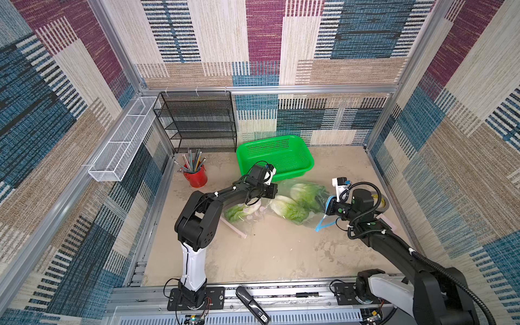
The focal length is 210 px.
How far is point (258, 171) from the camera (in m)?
0.782
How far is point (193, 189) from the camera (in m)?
1.058
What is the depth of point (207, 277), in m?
0.797
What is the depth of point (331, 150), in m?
1.223
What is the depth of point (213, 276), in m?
0.800
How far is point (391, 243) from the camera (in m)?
0.554
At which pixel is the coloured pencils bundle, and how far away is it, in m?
(196, 164), 1.023 m
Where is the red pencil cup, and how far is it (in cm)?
(198, 179), 106.0 cm
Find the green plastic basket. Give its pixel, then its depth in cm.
(288, 155), 119.0 cm
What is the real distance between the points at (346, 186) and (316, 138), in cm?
52.4
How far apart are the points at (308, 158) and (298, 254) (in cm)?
47.2
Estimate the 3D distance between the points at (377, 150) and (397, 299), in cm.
83.8
